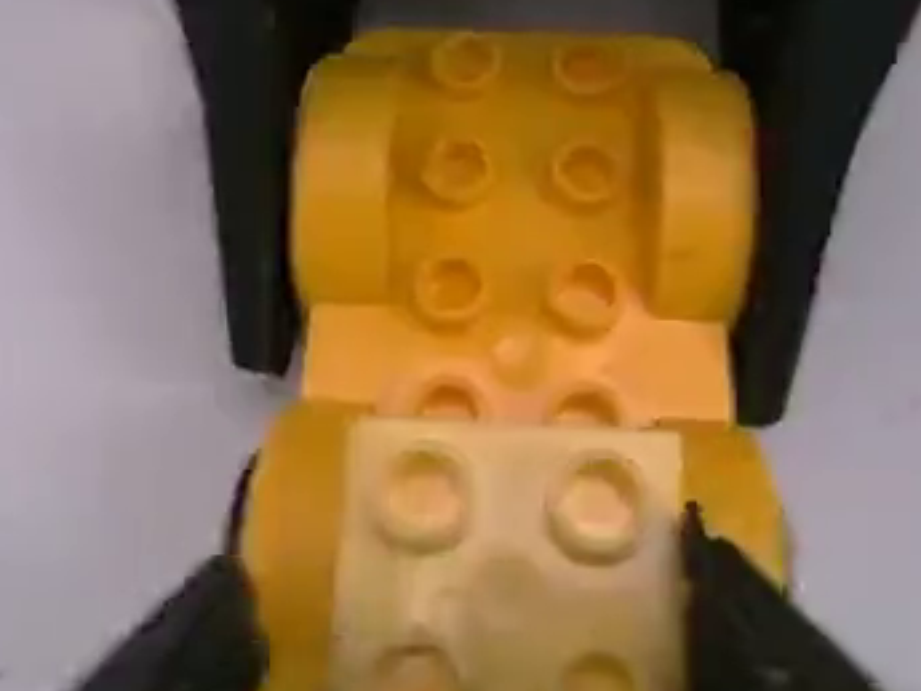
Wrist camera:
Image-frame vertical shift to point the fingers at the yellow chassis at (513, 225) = Up
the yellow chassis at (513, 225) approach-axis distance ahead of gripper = 4 cm
